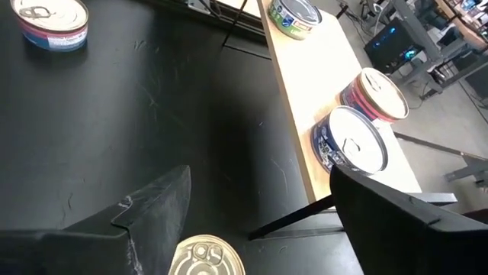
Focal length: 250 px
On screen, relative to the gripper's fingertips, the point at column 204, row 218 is lower.
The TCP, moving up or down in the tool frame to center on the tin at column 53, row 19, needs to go 3 inches up.
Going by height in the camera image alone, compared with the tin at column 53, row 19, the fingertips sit lower.
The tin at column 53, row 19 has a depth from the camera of 13 inches.
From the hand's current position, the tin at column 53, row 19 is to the left.
